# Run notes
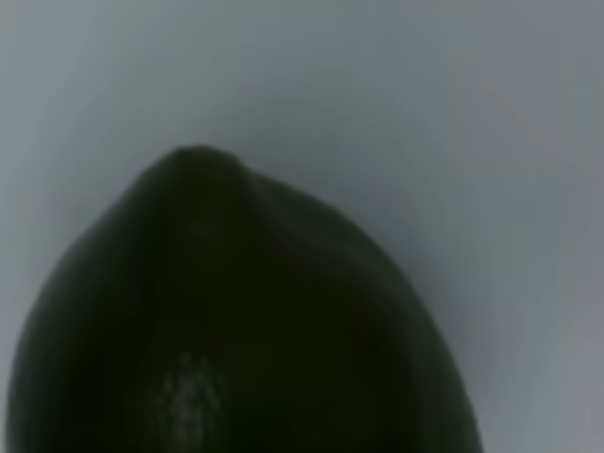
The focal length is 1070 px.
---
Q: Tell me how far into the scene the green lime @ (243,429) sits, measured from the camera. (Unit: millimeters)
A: 117 millimeters.
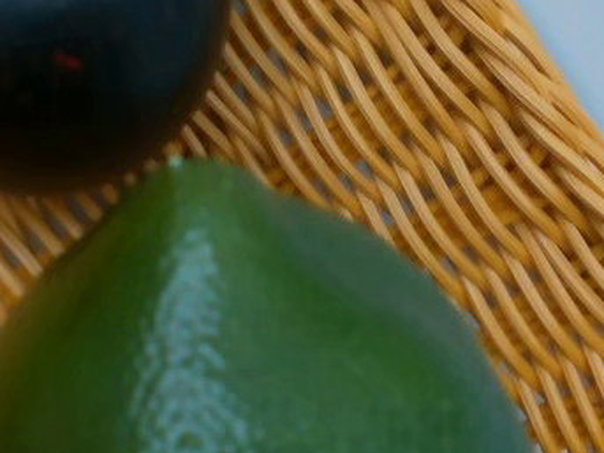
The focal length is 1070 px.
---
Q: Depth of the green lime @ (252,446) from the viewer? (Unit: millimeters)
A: 91 millimeters.
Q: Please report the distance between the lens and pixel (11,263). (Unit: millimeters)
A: 176 millimeters.
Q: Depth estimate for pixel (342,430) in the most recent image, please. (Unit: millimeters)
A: 93 millimeters.
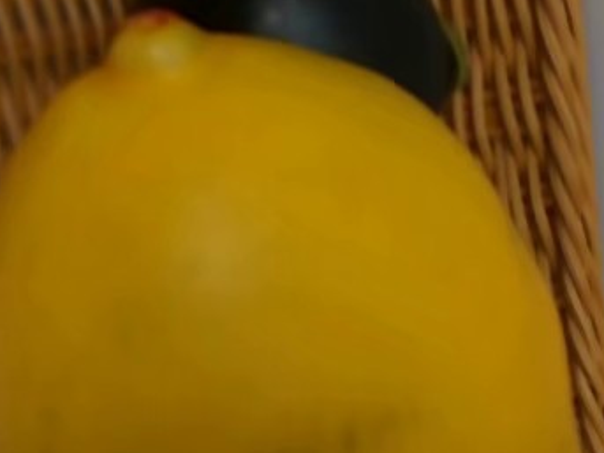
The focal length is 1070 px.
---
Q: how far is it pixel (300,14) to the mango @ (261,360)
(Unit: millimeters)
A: 102 millimeters.
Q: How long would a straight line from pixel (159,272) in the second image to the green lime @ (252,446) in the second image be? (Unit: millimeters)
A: 19 millimeters.
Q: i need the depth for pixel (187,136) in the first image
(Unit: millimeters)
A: 161 millimeters.
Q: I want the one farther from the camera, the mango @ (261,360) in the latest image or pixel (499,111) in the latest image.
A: Pixel (499,111) in the latest image.
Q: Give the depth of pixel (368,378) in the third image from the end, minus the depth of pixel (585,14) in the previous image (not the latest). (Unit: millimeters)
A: -104 millimeters.
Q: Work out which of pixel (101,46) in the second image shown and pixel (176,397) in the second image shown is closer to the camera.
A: Pixel (176,397) in the second image shown.
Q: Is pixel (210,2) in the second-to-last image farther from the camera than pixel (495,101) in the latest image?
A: Nope.
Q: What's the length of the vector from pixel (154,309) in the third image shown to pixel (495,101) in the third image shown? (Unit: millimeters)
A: 163 millimeters.
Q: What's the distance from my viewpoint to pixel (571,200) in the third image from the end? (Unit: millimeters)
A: 178 millimeters.
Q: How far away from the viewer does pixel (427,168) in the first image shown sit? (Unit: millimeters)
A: 171 millimeters.
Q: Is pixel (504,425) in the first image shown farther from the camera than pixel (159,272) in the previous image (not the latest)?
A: Yep.
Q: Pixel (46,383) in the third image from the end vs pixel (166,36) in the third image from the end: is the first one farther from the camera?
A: Nope.
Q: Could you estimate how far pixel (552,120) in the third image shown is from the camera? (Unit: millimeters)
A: 229 millimeters.
